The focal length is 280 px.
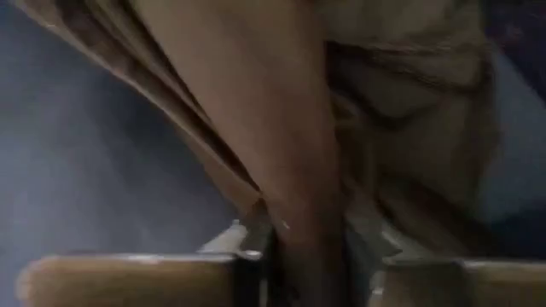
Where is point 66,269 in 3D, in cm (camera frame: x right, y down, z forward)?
(-2.7, 1.5, 3.5)

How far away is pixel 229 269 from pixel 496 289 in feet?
0.111

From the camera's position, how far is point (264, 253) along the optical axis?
6.2 centimetres

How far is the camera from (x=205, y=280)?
35 millimetres

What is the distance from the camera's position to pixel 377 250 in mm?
64

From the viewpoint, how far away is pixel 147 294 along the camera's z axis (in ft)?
0.117

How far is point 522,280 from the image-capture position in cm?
3.3

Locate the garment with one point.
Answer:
[299,214]

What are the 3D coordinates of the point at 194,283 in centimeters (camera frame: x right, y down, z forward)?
(-1.0, 1.6, 3.5)

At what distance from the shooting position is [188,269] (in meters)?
0.034

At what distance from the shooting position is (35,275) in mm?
35

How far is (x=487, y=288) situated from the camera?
3.5 centimetres

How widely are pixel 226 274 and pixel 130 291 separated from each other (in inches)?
0.50

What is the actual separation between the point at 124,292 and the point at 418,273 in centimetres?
4.3
